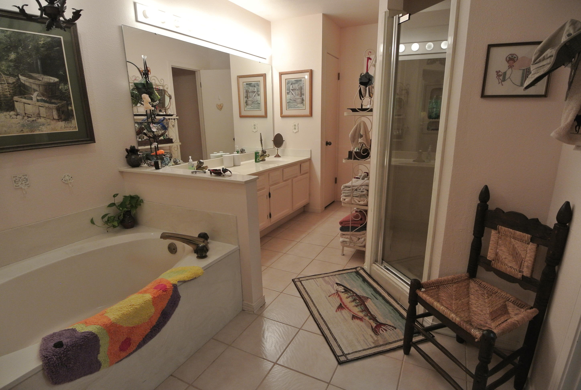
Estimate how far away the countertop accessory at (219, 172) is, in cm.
189.0
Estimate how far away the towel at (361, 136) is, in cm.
238.7
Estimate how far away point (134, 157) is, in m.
2.211
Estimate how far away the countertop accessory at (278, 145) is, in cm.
400.8
